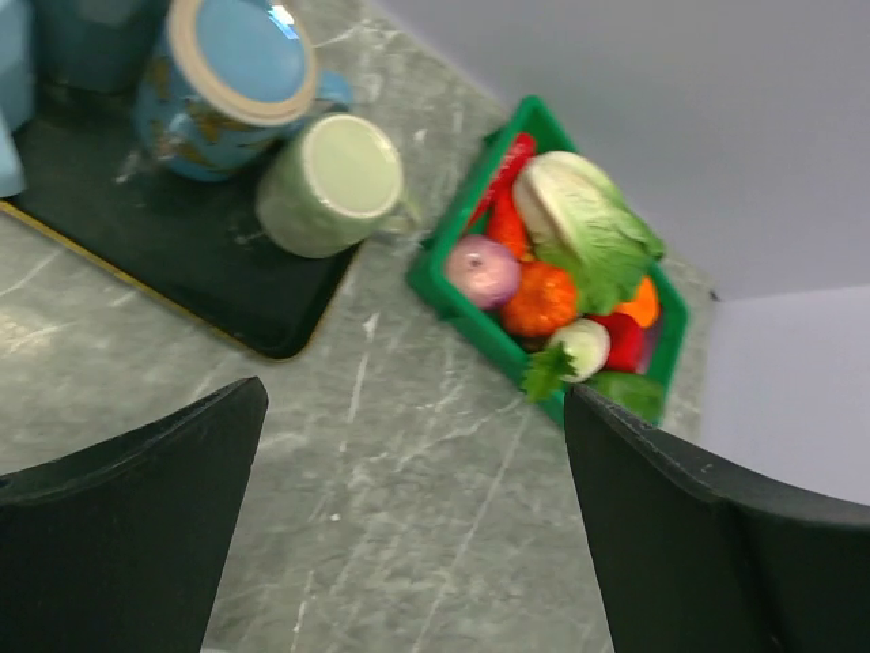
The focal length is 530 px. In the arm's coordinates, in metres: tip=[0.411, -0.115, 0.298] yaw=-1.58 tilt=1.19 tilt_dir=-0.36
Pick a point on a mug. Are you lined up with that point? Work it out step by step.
Mug: at (234, 82)
Where the gripper would land if lowered straight down: (160, 407)
Offset right in the picture ~ -0.010 m (as if seen from straight overhead; perspective puts the point's pixel right of the landing spot)
Offset up in the picture ~ 0.173 m
Picture right, in the arm's axes = (cos(yaw), sin(yaw)) = (cos(-1.58), sin(-1.58)) = (-0.009, -1.000)
Picture up, in the arm's axes = (-sin(yaw), cos(yaw)) = (1.000, -0.009)
Move = offset right * picture right + offset up * picture up = -0.010 * (-0.009, -1.000) + 0.173 * (1.000, -0.009) = (0.173, 0.008) m
Goal = tip + move = (0.411, -0.115) + (0.173, 0.008) = (0.584, -0.107) m
Distance to move = sqrt(0.173**2 + 0.008**2) = 0.173 m
Lined up (within 0.02 m)? 0.173 >= 0.02, so no
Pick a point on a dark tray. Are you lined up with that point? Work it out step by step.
Dark tray: at (188, 238)
Where the gripper would land if lowered straight down: (160, 407)
Offset right in the picture ~ 0.005 m
Offset up in the picture ~ 0.118 m
Picture right, in the arm's axes = (cos(yaw), sin(yaw)) = (cos(-1.58), sin(-1.58)) = (-0.009, -1.000)
Picture up, in the arm's axes = (-sin(yaw), cos(yaw)) = (1.000, -0.009)
Move = offset right * picture right + offset up * picture up = 0.005 * (-0.009, -1.000) + 0.118 * (1.000, -0.009) = (0.118, -0.006) m
Goal = tip + move = (0.411, -0.115) + (0.118, -0.006) = (0.529, -0.121) m
Distance to move = sqrt(0.118**2 + (-0.006)**2) = 0.118 m
Lined up (within 0.02 m)? 0.118 >= 0.02, so no
